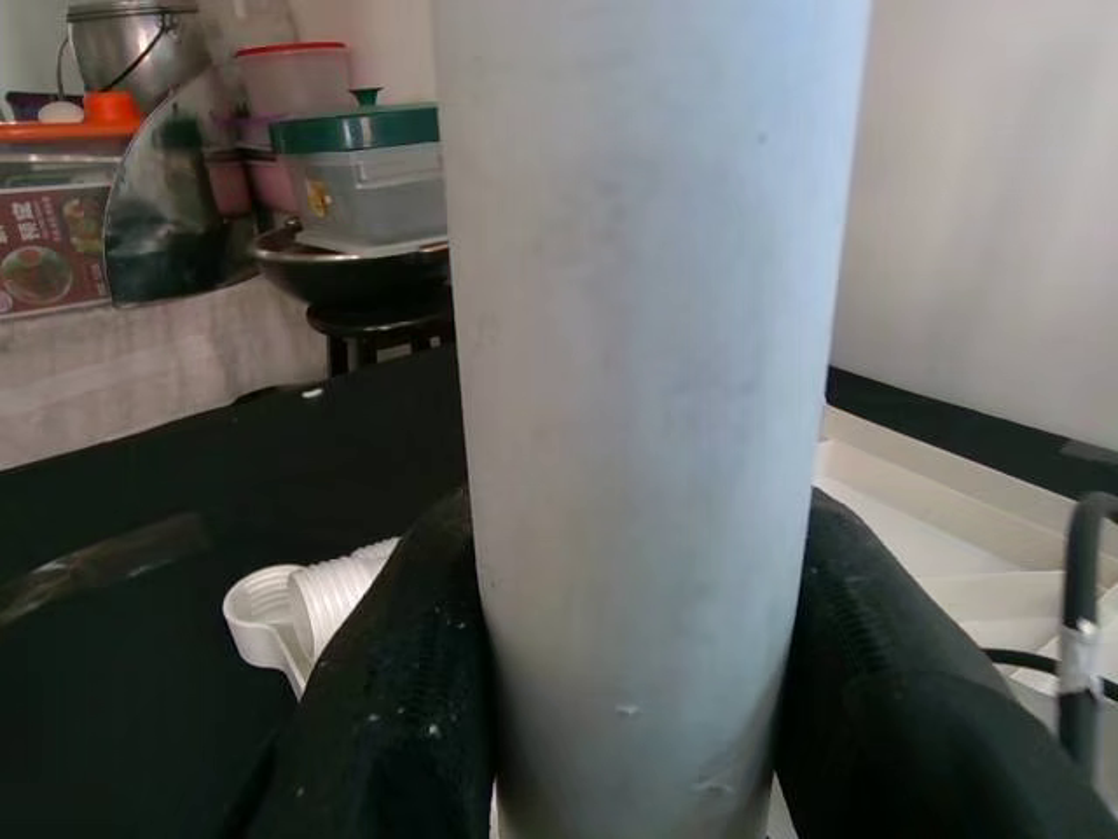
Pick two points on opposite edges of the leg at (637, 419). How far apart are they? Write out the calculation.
Real size ≈ 3.1 cm
Edges: (465, 419), (820, 419)
Size in pixels = 820 - 465 = 355 px
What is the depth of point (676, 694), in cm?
6.1
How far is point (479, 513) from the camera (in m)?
0.065
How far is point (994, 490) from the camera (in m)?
0.556
